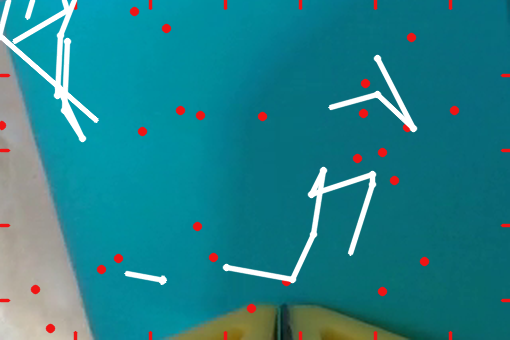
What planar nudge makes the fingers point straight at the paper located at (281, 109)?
Left: 0.1 centimetres / up: 3.3 centimetres
